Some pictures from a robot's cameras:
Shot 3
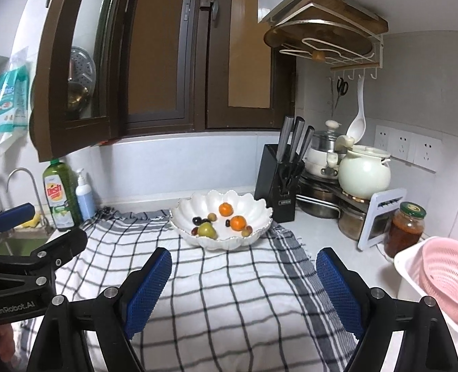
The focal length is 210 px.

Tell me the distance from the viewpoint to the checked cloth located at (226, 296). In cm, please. The checked cloth located at (226, 296) sits about 36.9 centimeters away.
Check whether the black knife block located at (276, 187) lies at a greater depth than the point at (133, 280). Yep.
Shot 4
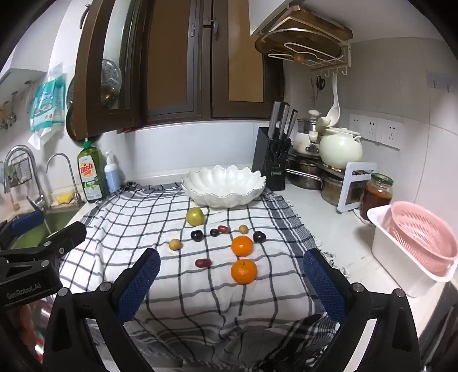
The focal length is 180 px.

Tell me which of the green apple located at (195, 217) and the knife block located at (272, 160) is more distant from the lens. Farther: the knife block
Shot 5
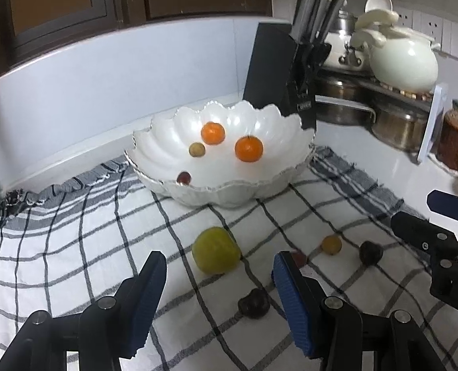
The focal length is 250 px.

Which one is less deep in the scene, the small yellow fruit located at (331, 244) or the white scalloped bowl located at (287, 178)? The small yellow fruit is closer.
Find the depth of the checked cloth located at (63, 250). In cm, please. The checked cloth located at (63, 250) sits about 27.3 centimeters away.
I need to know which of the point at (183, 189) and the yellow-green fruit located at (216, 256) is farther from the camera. The point at (183, 189) is farther.
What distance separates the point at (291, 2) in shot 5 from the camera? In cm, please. Looks like 51.1 centimeters.
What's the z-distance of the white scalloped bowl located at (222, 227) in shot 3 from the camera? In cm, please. Estimated at 59.7 centimeters.
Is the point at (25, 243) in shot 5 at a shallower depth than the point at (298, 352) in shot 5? Nope.
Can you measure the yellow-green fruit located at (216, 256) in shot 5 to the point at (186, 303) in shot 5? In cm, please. roughly 5.8 centimeters
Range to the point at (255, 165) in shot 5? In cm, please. I'd estimate 39.3 centimeters.
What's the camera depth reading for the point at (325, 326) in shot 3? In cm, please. 27.7 centimeters from the camera.
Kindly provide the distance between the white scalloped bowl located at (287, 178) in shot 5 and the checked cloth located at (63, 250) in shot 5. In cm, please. Best guess: 31.1 centimeters.
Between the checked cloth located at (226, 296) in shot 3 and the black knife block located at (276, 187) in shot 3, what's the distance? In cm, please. Looks like 34.5 centimeters.
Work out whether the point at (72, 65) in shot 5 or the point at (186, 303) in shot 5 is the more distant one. The point at (72, 65) in shot 5 is further away.
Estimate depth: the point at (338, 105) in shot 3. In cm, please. Close to 61.4 centimeters.
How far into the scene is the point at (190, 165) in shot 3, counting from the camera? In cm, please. Maybe 70.2 centimeters.
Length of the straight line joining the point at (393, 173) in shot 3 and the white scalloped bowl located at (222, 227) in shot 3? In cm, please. Roughly 56.9 centimeters in a straight line.
